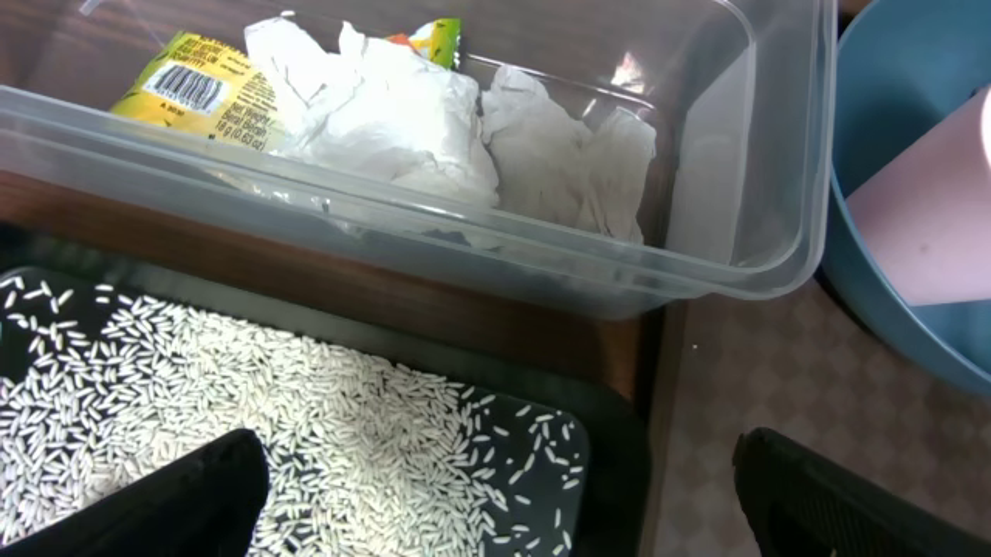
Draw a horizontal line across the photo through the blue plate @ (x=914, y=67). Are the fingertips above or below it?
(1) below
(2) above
(1) below
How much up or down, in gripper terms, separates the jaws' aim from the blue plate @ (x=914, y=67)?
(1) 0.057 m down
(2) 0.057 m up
(2) 0.057 m up
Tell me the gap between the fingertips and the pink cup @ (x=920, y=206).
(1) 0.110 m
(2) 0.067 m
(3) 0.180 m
(3) 0.180 m
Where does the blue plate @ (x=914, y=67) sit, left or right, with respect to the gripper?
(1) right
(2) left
(1) right
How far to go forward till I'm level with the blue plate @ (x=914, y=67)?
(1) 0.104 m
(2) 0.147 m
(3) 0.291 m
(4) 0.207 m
(4) 0.207 m
